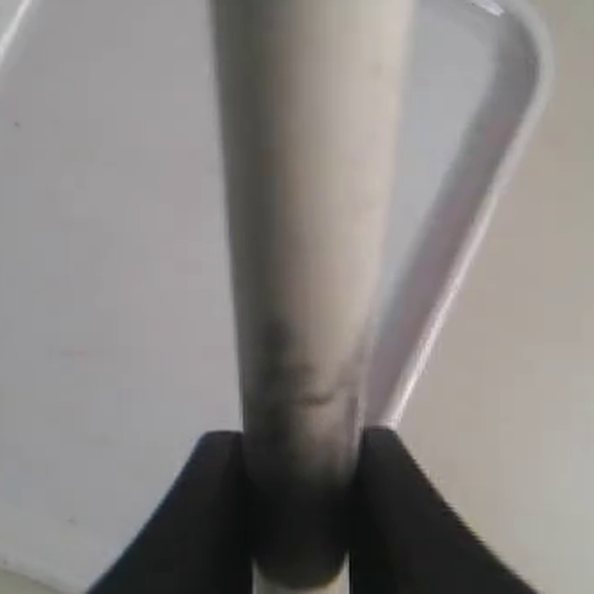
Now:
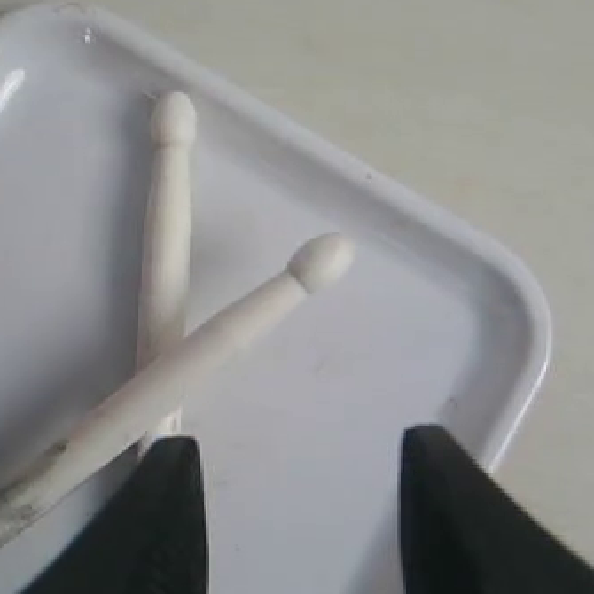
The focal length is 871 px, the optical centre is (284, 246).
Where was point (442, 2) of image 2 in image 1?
out of view
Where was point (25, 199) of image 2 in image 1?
[153, 8]
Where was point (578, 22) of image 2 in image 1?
out of view
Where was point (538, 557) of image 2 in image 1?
on the gripper
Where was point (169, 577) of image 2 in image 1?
on the gripper
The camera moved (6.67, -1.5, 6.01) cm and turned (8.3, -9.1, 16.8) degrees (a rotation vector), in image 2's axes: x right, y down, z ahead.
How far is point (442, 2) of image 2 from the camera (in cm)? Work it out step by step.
In image 1: out of view, so can't triangulate
Depth ≈ 28.9 cm
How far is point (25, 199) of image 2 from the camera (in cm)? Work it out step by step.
In image 1: (153, 8)
Lens distortion: small
Corrected for the turn = (153, 8) rotated by (-8.3, 9.1, -16.8) degrees = (250, 166)
Parallax in x = 250 − 25 = 225 px
Pixels from centre = 250 − 284 = -34 px
Depth = (focal length × move right − pixels from centre × move ahead) / parallax = (871 × 6.67 − (-34) × 6.01) / 225 = (5809.57 − (-204.34)) / 225 = 6013.91 / 225 = 26.7 cm
